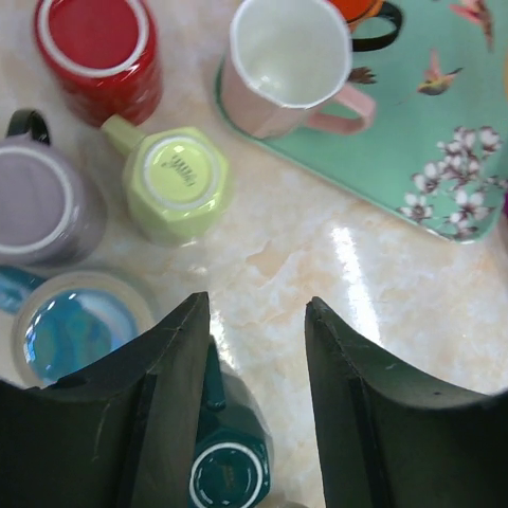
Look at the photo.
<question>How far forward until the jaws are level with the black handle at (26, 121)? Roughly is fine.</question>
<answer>18 centimeters</answer>
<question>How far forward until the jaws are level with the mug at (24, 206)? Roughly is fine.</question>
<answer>11 centimeters</answer>
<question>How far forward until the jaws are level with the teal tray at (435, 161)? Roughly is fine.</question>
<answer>26 centimeters</answer>
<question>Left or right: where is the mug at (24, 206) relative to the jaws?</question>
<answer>left</answer>
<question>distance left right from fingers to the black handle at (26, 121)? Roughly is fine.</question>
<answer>left 16 centimeters</answer>
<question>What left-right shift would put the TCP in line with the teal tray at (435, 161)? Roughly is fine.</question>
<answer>right 18 centimeters</answer>
